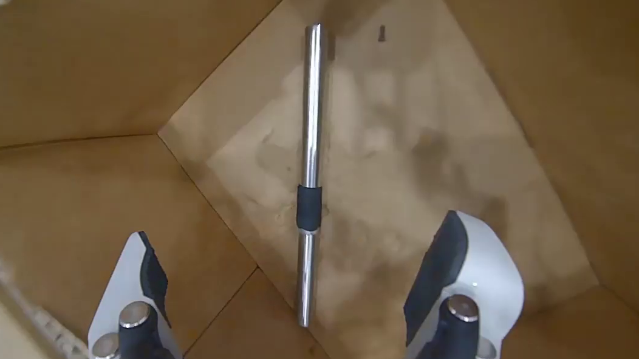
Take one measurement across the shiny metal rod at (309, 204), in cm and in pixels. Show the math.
Physical size: about 22.5 cm
Opposite edges: (304, 326), (317, 23)
Size in the image = sqrt((317 - 304)^2 + (326 - 23)^2) = 303 px
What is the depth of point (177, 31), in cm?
15.6
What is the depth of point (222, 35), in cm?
18.6
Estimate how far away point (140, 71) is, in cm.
16.6
